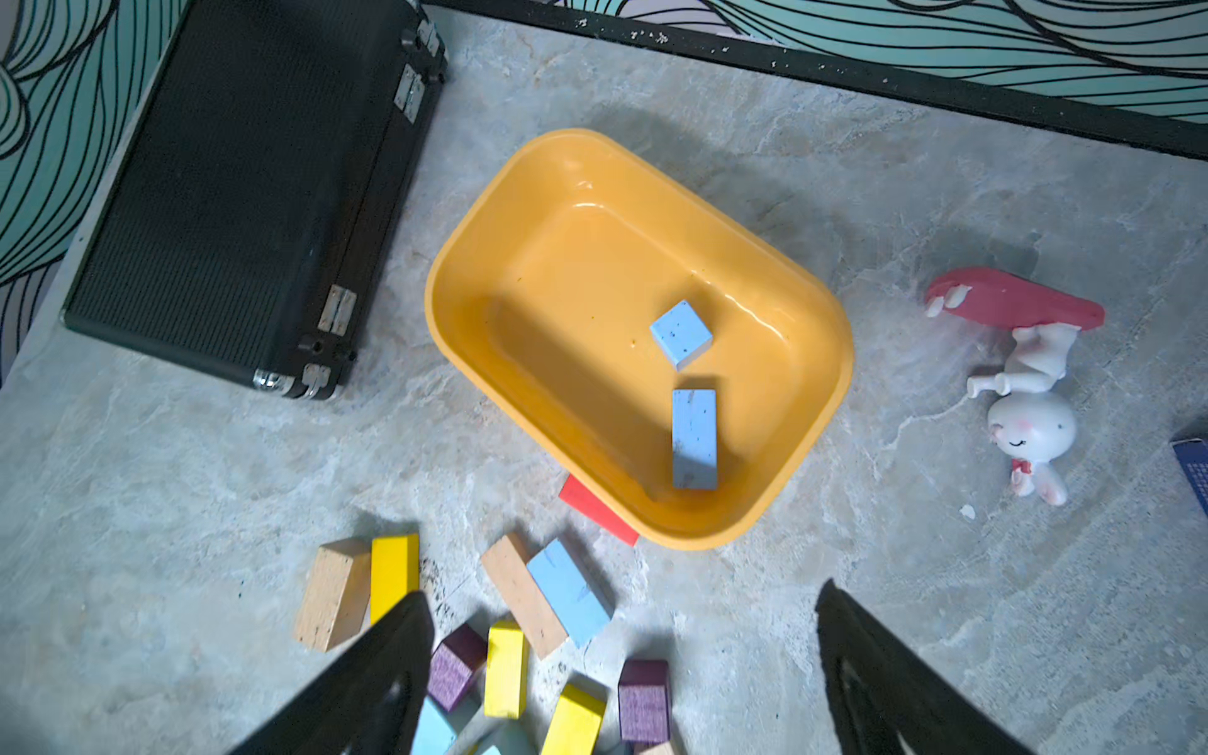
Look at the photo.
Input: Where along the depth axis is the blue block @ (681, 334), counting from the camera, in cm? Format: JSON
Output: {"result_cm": 27.4}
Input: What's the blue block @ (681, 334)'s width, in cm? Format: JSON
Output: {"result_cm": 3.0}
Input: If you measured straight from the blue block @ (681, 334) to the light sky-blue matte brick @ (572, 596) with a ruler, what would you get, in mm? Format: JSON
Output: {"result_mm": 175}
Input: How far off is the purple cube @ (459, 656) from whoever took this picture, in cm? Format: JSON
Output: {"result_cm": 27.1}
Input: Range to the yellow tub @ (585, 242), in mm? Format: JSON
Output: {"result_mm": 326}
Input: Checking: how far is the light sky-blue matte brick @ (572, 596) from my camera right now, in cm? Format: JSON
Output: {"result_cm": 27.9}
